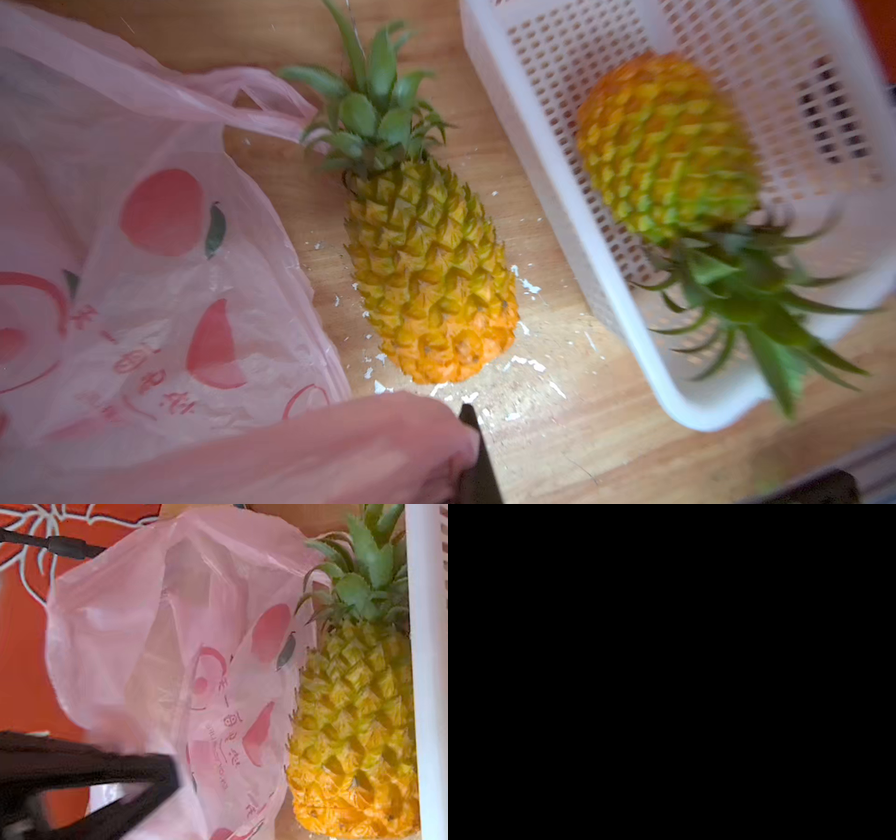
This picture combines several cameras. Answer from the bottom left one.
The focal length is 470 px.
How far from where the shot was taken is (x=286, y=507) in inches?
20.63

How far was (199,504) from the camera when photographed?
0.704m

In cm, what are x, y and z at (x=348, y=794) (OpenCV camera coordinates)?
(7.1, 6.4, 25.4)

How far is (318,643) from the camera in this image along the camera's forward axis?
12.07 inches

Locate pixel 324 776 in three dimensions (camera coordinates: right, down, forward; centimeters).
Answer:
(6.0, 5.6, 26.5)

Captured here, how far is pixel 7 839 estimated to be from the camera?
8.26 inches

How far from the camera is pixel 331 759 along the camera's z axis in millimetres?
264

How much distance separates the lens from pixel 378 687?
26.5cm

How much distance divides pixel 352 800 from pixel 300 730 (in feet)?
0.176

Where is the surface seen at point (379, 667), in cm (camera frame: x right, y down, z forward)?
(9.4, -0.2, 26.8)

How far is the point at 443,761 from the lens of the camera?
0.632ft

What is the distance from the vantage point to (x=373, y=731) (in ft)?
0.831

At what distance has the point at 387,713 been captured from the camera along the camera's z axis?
259 mm
